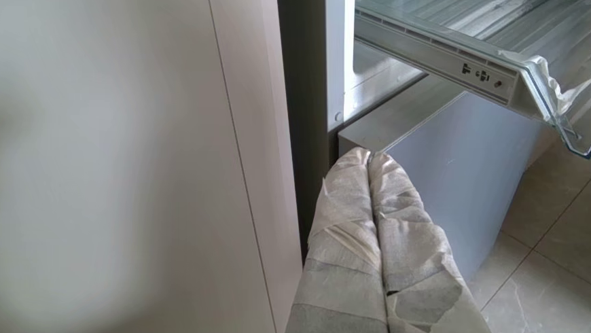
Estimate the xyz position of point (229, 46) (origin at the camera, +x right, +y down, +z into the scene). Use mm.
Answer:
(-56, -101, 391)

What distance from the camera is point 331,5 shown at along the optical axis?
1.397 ft

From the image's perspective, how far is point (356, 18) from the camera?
49.8 cm

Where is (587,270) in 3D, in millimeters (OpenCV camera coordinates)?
(875, 310, 1269)

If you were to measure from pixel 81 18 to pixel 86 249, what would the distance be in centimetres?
19.0

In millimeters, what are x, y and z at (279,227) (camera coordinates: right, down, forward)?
(-20, 79, 583)

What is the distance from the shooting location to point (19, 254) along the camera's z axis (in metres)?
0.348

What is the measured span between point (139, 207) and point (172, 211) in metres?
0.036

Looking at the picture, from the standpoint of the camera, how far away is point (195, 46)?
0.368 metres

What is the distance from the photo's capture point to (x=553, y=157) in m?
1.608

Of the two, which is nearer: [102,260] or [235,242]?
[102,260]

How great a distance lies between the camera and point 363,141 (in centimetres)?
50.1

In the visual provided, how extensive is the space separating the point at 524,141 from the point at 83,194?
0.855 m

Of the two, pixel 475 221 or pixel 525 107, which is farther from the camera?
pixel 475 221

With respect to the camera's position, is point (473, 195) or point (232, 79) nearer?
point (232, 79)

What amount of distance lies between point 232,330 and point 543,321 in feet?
3.157

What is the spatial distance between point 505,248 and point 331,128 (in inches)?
41.78

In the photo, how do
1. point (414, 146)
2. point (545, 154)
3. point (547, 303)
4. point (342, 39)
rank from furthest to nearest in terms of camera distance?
point (545, 154)
point (547, 303)
point (414, 146)
point (342, 39)

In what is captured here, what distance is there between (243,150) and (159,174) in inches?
3.68

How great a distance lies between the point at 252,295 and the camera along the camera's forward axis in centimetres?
61.7

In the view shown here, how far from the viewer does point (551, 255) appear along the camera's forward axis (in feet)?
4.294

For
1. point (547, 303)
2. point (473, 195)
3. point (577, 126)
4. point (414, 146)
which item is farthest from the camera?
point (547, 303)

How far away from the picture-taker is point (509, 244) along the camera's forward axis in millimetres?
1343
